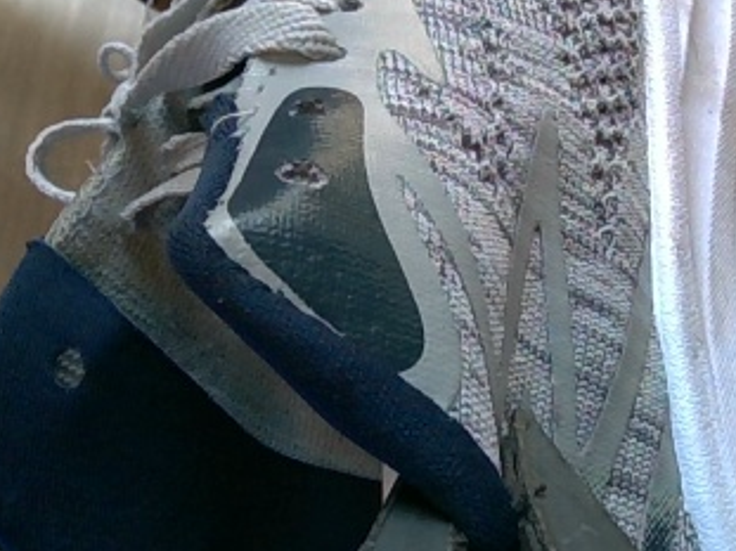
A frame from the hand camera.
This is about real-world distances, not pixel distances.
The point at [325, 24] and the point at [110, 403] are 6.4 centimeters apart.
The point at [325, 24] has a depth from the camera of 11.3 centimeters.
Out of the point at [573, 419] and the point at [483, 379], closest to the camera is the point at [483, 379].
Of the point at [110, 403] and the point at [391, 372], nearest the camera position is the point at [391, 372].
Relative to the camera, the point at [569, 105] sits at a depth of 12.8 centimeters.
